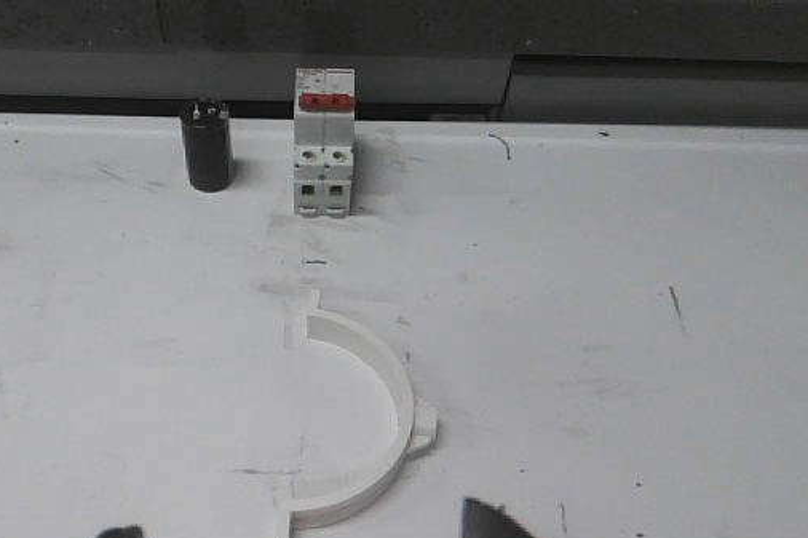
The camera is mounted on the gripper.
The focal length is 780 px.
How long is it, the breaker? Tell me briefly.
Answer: Physically, the breaker is about 84mm in length.
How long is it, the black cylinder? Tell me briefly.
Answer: Physically, the black cylinder is about 56mm in length.
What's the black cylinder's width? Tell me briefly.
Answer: The true width of the black cylinder is 27mm.
